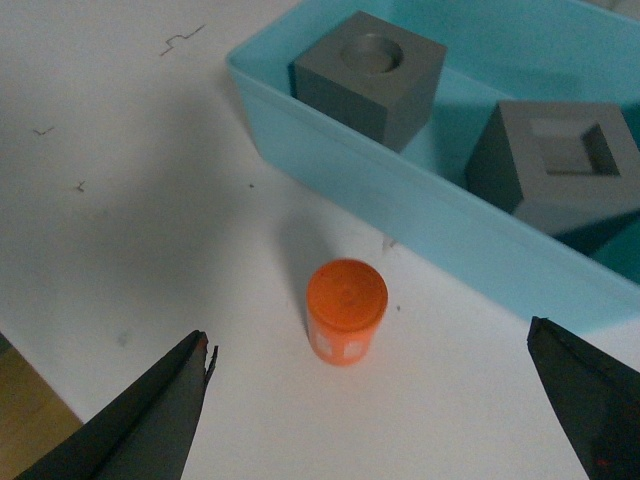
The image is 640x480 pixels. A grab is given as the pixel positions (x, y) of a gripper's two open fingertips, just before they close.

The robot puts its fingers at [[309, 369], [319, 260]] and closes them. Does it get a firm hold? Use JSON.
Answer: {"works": true}

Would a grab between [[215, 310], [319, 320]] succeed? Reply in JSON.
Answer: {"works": false, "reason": "finger_hits_object"}

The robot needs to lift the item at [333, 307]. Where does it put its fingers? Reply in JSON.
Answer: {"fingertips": [[291, 302], [397, 322]]}

